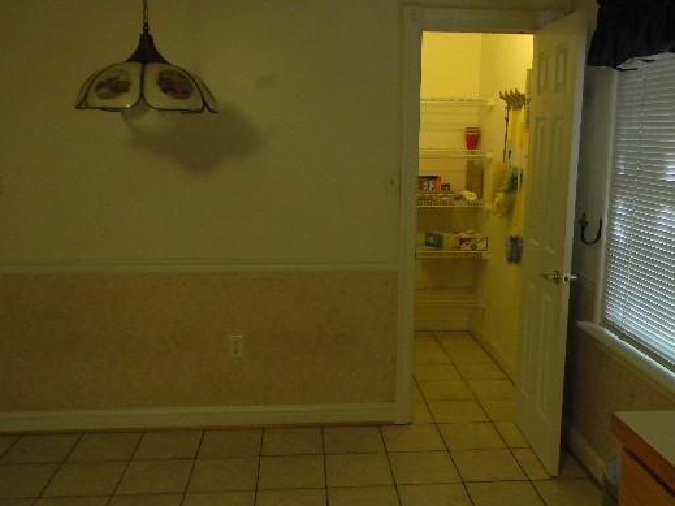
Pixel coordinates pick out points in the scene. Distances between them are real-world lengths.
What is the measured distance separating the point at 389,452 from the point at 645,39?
212 centimetres

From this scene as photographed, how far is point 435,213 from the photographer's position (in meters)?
5.02

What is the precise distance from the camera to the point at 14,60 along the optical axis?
3.14 metres

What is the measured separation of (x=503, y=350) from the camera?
437 centimetres

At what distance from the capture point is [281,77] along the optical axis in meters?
3.22

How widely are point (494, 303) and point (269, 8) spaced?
99.6 inches

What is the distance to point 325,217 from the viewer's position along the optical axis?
335cm

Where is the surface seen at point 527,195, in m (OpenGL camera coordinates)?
(0.95, 0.29, -3.30)

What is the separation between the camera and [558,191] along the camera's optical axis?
287cm

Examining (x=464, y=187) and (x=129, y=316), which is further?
(x=464, y=187)

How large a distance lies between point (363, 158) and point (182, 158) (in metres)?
0.89

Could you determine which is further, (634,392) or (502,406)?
(502,406)

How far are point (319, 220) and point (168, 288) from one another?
2.73ft

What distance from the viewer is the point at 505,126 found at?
437 cm

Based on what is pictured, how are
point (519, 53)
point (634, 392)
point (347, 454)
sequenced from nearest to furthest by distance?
point (634, 392), point (347, 454), point (519, 53)

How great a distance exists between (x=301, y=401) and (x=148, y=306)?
36.5 inches

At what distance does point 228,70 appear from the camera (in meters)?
3.20

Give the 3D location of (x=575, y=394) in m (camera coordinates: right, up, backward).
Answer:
(1.15, -0.69, -3.18)

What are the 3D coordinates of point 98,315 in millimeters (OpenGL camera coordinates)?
(-1200, -313, -3363)

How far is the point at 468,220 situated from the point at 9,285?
10.4ft

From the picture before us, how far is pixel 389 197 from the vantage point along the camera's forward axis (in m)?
3.35

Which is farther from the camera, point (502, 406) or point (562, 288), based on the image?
point (502, 406)

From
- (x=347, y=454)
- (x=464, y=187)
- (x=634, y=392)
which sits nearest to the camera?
(x=634, y=392)
